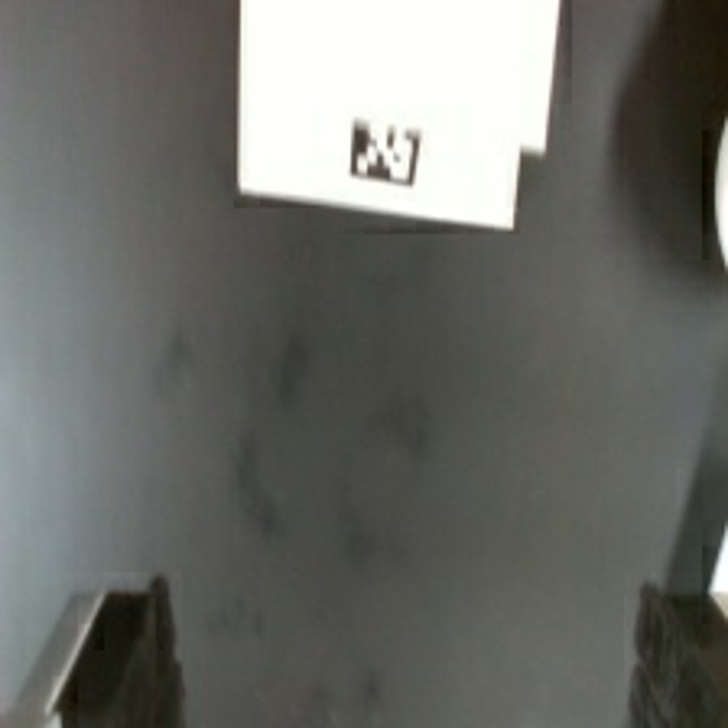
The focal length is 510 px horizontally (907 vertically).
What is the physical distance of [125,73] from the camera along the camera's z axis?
15.7cm

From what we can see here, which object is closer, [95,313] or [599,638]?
[95,313]

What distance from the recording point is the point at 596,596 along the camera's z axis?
0.197 m

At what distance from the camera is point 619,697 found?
205 millimetres

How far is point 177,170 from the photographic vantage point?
162 millimetres

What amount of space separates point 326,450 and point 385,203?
0.172 feet

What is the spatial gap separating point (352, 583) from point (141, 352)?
0.282ft

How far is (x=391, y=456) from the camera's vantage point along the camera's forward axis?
7.18 inches

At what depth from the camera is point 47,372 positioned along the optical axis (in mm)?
169

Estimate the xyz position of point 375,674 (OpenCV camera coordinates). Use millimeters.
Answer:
(2, 68, 195)

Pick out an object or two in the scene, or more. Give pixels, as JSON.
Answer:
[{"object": "bulb", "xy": [719, 196]}]

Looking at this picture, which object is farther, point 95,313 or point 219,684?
point 219,684

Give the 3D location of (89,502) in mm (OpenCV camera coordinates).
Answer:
(-96, 28, 177)

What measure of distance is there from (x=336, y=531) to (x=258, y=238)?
0.212ft

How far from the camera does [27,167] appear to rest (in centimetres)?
15.9

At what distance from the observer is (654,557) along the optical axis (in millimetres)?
196

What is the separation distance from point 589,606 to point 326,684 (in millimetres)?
102
